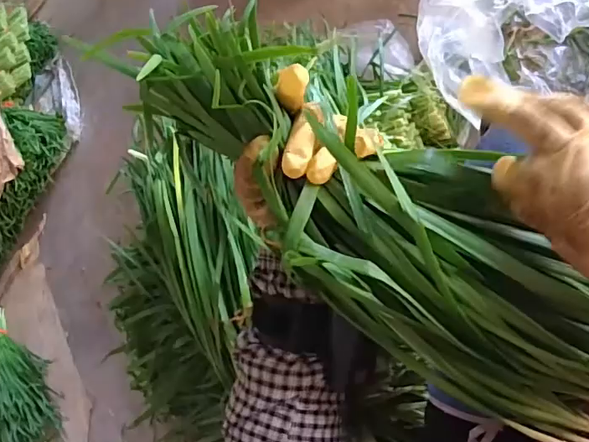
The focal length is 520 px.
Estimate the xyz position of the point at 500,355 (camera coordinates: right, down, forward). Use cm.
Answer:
(12.7, 8.7, 29.9)

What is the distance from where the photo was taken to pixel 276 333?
0.370 meters

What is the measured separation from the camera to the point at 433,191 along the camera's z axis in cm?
31.6

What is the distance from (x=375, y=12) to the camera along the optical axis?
1.169 metres

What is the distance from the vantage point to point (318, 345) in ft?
1.171

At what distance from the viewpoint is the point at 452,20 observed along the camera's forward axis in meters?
0.804

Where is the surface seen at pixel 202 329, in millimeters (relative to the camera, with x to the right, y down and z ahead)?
(-108, 118, 569)

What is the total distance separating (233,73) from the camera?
30.9 cm

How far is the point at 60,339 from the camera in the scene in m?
1.363

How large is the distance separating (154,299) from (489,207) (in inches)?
19.96

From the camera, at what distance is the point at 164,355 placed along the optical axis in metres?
0.677

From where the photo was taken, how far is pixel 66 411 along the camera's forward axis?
51.96 inches

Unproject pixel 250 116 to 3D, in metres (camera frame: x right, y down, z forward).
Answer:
(-0.030, -0.064, 0.317)
